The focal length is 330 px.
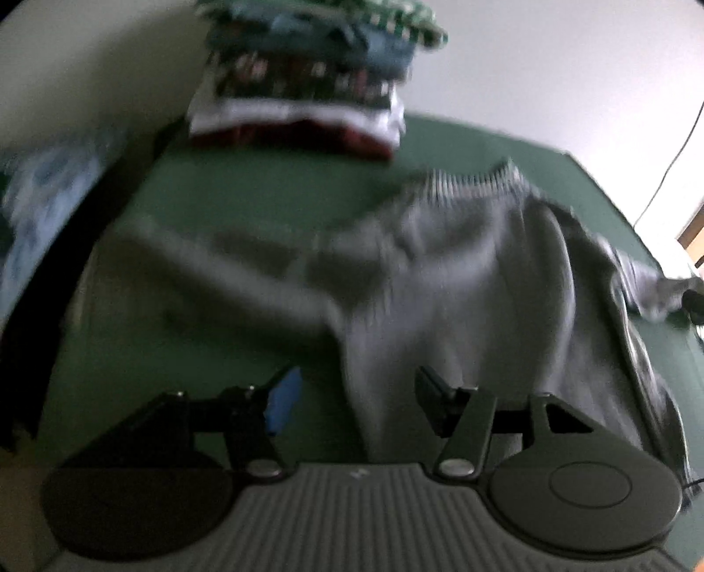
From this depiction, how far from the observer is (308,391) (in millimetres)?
180

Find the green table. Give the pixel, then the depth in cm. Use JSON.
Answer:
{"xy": [246, 198], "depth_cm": 28.3}

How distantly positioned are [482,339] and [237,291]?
0.173m

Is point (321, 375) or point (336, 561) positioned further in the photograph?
point (321, 375)

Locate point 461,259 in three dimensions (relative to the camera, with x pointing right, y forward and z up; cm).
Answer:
(8.4, 27.1, 2.9)

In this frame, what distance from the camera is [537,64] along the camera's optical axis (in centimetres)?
43.7

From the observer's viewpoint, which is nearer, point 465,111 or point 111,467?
point 111,467

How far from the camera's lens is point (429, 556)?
0.123 ft

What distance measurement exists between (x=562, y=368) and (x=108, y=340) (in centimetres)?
32.7

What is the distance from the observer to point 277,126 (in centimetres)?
31.0

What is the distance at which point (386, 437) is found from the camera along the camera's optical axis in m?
0.166

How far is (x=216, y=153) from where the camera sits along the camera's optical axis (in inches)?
12.90

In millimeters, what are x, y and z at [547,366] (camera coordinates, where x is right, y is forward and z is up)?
(138, 214, -55)

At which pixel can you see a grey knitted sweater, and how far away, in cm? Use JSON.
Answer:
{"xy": [461, 281], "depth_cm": 25.4}

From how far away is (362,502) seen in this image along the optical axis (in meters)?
0.051

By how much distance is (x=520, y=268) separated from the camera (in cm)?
27.9

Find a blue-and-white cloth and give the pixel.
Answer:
(43, 189)

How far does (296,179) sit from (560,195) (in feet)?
1.327

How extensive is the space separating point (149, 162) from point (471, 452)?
683 millimetres

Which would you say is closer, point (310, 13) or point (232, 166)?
point (310, 13)
